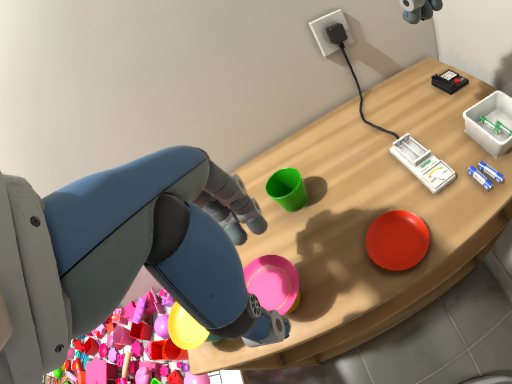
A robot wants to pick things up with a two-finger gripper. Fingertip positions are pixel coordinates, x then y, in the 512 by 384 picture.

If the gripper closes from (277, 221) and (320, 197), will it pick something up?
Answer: No

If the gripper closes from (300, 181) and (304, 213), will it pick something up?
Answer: No

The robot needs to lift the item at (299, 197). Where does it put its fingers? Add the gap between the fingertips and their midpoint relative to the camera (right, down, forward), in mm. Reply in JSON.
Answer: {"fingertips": [[278, 213], [313, 190]], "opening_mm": 69, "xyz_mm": [66, 17, 399]}

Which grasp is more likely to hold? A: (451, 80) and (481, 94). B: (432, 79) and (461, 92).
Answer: B

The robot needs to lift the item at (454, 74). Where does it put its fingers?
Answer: [[429, 82], [455, 95]]

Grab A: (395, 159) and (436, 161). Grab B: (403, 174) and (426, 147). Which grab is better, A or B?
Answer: B

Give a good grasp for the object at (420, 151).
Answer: [[405, 174], [435, 152]]

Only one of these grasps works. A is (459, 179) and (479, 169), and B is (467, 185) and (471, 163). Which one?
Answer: B

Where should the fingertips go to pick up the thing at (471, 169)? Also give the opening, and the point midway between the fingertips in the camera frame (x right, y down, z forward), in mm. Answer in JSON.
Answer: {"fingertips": [[464, 167], [494, 193]], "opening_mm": 68, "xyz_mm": [342, -18, 258]}

